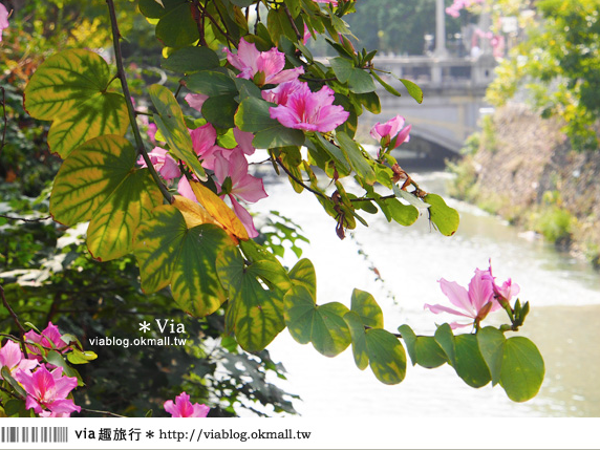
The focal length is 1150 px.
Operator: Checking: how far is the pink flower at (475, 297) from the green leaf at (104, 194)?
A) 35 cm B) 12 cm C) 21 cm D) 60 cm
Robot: A)
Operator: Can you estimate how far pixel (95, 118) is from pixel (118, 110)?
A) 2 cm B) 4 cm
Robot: A)
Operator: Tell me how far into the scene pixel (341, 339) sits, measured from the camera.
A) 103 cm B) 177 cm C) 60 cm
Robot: A)
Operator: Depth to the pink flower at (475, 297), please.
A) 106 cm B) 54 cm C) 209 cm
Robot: A)
